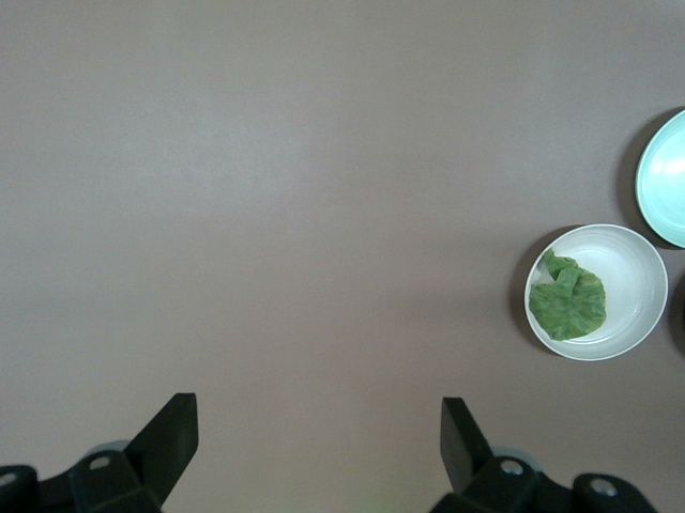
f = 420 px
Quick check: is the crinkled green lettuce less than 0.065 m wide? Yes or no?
no
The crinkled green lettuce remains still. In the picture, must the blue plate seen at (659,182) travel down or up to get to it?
down
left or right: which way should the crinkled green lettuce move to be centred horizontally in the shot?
left
